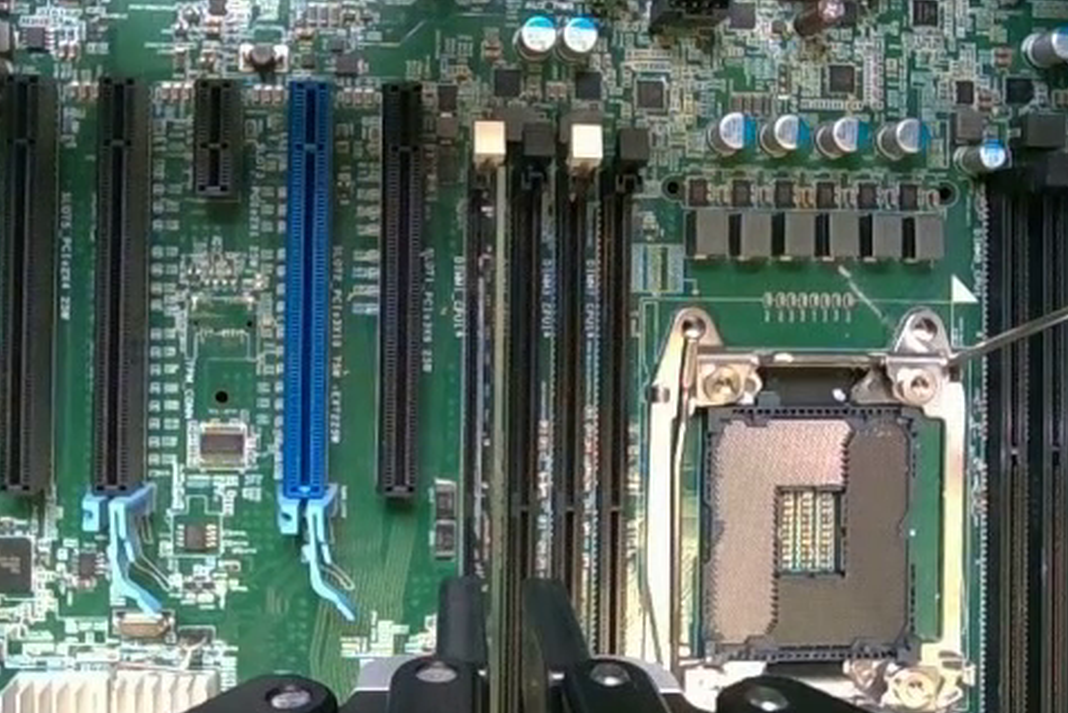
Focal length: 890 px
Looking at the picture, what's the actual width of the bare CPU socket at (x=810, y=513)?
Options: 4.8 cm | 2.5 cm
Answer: 4.8 cm
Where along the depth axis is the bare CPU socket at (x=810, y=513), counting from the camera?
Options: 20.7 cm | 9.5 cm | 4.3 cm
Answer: 20.7 cm
